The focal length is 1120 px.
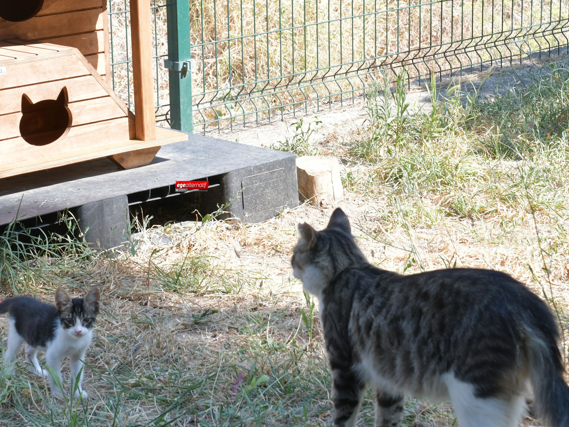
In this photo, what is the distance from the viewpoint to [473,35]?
10353mm

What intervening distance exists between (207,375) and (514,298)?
1384 mm

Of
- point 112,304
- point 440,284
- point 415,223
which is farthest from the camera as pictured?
point 415,223

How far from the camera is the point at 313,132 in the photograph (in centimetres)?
735

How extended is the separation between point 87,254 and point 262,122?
2815mm

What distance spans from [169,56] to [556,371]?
14.2 ft

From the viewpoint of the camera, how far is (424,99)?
26.5ft

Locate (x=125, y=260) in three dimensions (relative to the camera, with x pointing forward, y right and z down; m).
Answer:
(5.14, -0.74, 0.22)

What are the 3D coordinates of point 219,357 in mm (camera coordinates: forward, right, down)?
(4216, -246, 541)

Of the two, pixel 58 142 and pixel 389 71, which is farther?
pixel 389 71

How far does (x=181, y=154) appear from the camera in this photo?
19.6 feet

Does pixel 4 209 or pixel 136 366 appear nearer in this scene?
pixel 136 366

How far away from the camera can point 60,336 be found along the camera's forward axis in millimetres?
3795

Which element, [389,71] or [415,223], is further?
[389,71]

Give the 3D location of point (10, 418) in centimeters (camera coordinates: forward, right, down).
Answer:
(371, -92, 69)

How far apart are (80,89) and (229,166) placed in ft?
2.88

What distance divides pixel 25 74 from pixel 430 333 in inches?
110

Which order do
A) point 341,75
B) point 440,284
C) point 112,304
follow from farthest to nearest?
point 341,75 > point 112,304 > point 440,284

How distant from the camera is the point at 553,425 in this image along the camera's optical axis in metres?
2.88

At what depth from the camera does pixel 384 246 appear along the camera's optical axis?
212 inches

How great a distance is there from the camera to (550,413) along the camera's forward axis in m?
2.87

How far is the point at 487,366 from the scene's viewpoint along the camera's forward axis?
9.64ft

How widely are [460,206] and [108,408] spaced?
267 centimetres
